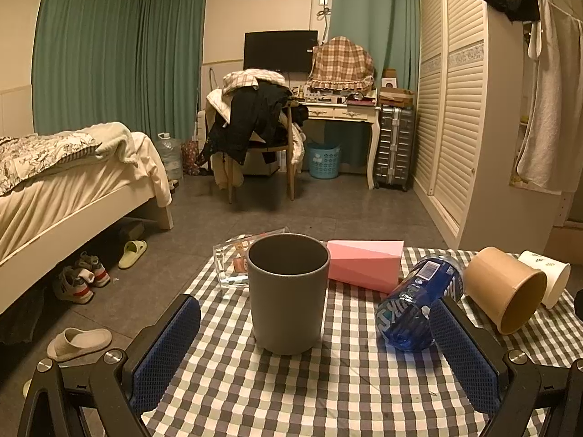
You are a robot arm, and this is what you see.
Query: From the camera's perspective, is 'to the right of the brown paper cup at pixel (x=502, y=285)' a wrong description of where the grey cup at pixel (x=287, y=264) is?
Result: Yes.
Query: Suppose the robot wants the brown paper cup at pixel (x=502, y=285) to leave its view as fast as possible. Should it rotate the camera left or right?
Result: Left.
